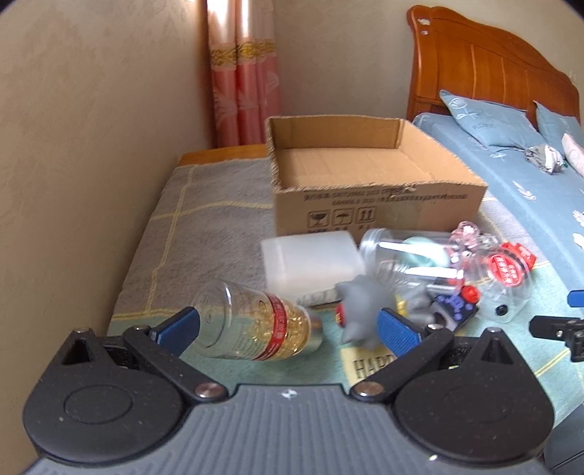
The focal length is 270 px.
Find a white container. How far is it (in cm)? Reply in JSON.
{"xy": [303, 266], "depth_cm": 22.2}
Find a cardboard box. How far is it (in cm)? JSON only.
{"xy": [356, 174], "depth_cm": 37.9}
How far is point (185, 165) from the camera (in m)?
0.454
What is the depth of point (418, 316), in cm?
18.4
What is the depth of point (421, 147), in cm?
38.8
